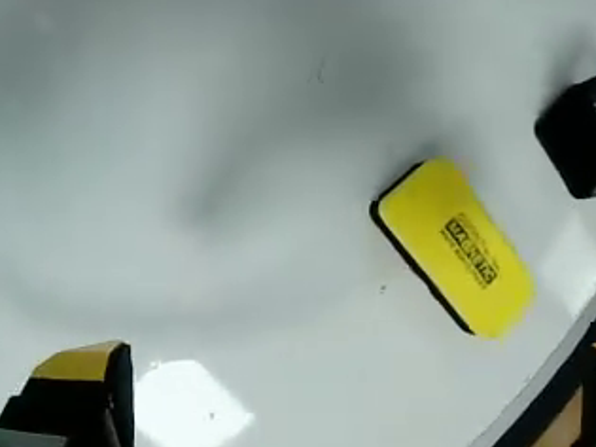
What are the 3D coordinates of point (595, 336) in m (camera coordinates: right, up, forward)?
(0.236, -0.101, 0.251)

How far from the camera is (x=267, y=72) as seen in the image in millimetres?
218

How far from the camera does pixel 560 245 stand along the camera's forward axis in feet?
0.804

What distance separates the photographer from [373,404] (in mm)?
222

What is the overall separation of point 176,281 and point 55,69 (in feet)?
0.486

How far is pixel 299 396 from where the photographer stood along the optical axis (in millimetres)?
216

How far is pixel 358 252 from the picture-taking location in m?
0.223

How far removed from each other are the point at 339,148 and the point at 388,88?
0.050 metres

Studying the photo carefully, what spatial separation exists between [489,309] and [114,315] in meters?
0.209

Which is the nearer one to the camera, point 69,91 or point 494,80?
point 69,91

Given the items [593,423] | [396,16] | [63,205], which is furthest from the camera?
[396,16]

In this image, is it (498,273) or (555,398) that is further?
(555,398)

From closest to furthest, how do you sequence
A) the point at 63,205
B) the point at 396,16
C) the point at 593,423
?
the point at 593,423 < the point at 63,205 < the point at 396,16

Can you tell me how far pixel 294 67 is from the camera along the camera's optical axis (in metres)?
0.220

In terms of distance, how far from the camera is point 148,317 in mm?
206

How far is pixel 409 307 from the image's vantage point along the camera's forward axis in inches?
8.94

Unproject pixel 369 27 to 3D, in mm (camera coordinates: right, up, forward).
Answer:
(43, 123, 227)

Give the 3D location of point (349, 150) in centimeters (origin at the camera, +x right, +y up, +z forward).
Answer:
(2.9, 4.2, 22.4)

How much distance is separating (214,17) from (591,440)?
0.260 m

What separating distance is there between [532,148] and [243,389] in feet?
0.809

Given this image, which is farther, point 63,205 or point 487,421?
point 487,421

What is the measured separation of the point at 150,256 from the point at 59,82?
119 mm

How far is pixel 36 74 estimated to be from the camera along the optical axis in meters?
0.198
